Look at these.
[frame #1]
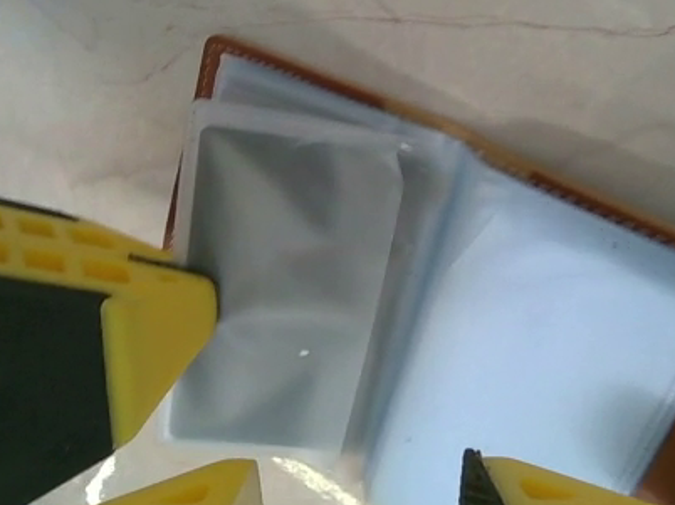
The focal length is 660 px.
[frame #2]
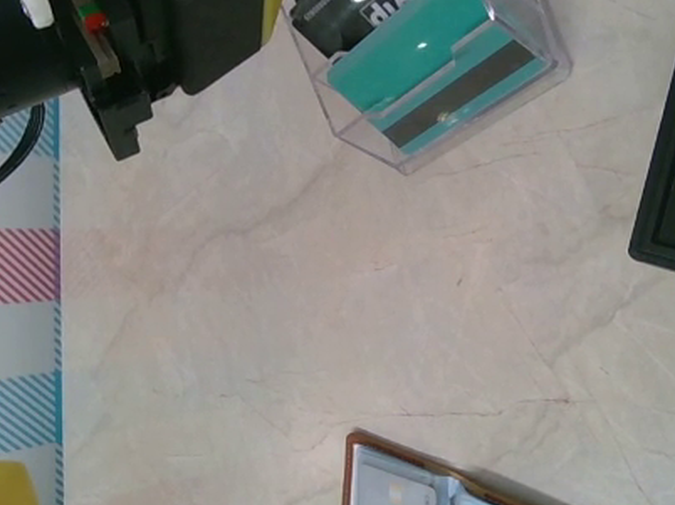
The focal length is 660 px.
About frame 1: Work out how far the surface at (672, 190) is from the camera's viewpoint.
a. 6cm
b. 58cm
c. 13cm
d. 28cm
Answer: c.
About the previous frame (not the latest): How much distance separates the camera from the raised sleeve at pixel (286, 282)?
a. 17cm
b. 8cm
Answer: a.
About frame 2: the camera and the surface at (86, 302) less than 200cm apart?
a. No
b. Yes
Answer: b.
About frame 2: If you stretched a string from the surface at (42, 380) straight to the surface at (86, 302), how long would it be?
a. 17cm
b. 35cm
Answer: a.
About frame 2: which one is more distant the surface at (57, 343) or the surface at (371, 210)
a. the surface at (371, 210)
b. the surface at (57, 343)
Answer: b.
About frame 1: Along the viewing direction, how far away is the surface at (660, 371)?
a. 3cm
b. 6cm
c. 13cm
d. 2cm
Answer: c.
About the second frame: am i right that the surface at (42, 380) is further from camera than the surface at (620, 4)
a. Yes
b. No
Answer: a.
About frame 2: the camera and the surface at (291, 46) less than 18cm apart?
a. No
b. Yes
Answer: a.
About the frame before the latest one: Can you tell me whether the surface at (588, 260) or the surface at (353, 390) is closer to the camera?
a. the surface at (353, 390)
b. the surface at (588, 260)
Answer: b.
